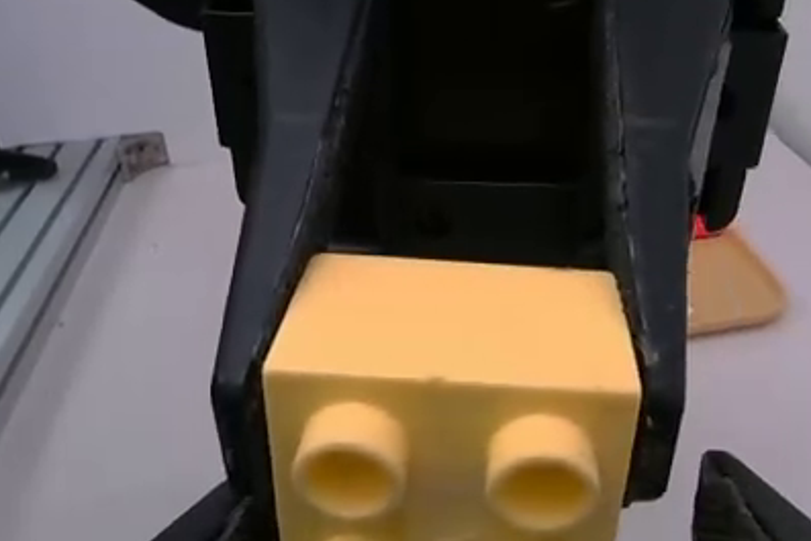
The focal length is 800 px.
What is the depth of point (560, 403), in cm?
6.4
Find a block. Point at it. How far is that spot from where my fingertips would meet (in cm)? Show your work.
Where the fingertips would meet: pixel (492, 501), depth ≈ 9.5 cm
Block: pixel (454, 401), depth ≈ 6.4 cm
Forward = object depth - fingertip depth = 6.4 - 9.5 = -3.1 cm
Right of the fingertips ≈ -0.3 cm
Down from the fingertips ≈ -1.9 cm
Distance = √(forward² + right² + down²) = √((-3.1)² + (-0.3)² + (-1.9)²) = 3.6 cm
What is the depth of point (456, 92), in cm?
13.7
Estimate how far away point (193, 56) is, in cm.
81.2
